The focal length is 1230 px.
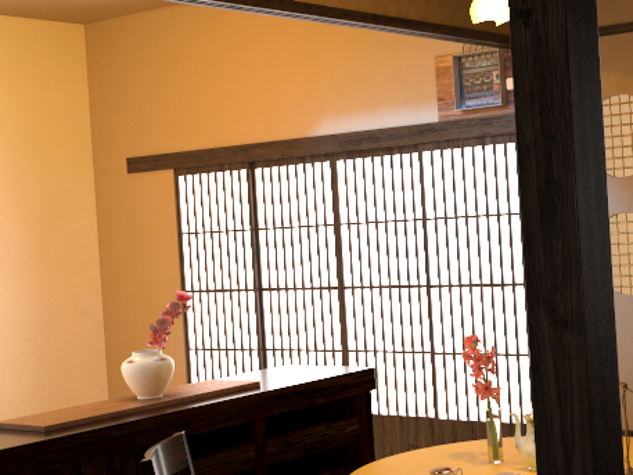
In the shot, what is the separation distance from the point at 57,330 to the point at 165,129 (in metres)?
1.54

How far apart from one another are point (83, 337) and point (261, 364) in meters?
1.49

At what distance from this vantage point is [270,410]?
183 inches

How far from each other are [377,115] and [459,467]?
3.15m

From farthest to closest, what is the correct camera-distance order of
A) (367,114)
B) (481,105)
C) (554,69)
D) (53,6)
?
1. (53,6)
2. (367,114)
3. (481,105)
4. (554,69)

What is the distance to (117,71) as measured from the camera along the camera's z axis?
8.50 meters

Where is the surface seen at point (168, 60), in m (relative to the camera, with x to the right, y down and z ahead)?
(-0.96, -1.16, 8.17)

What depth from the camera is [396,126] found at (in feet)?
22.9

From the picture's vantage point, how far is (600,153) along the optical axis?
1.98 metres

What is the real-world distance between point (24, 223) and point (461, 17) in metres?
3.64

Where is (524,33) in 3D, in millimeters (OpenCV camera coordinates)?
(336, -329, 1962)

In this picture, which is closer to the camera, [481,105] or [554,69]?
[554,69]

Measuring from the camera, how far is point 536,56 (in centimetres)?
195

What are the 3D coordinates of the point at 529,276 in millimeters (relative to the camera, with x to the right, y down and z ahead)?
(347, 63, 1977)

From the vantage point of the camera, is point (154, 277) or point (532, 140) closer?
point (532, 140)

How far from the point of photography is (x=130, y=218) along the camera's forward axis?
8485mm

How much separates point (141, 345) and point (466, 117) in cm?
303

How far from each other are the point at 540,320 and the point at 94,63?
7065 mm

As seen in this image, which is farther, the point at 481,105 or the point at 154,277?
the point at 154,277

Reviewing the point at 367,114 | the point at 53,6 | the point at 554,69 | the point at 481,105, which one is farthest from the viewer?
the point at 53,6

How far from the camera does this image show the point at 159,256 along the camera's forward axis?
327 inches

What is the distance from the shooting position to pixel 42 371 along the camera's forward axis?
832 cm

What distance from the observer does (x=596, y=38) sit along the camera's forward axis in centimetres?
199
